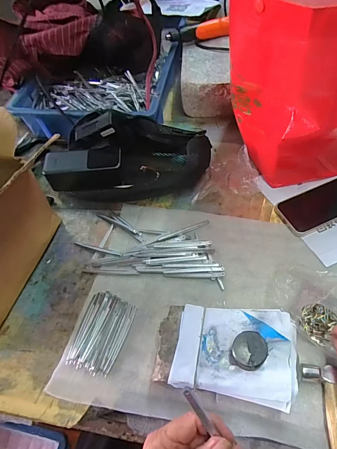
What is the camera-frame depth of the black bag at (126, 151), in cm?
55.2
